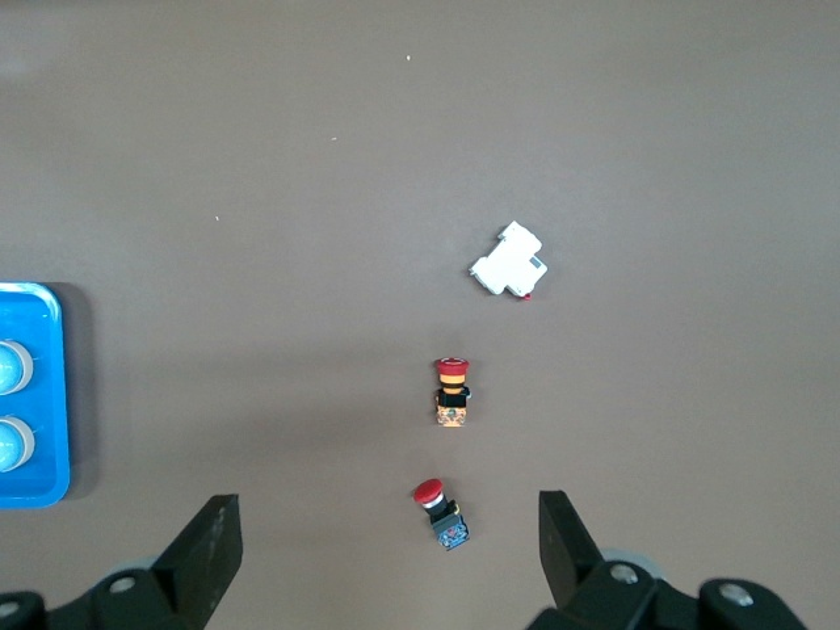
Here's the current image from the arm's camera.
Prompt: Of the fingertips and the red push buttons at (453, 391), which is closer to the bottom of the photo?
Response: The fingertips are nearer the bottom of the photo than the red push buttons at (453, 391).

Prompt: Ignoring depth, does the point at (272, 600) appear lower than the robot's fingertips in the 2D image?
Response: Yep.

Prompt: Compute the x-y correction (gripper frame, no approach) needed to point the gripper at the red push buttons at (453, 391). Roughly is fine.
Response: You'd move 5 centimeters to the right and 8 centimeters down.

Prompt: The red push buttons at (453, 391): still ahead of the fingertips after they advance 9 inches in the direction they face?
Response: yep

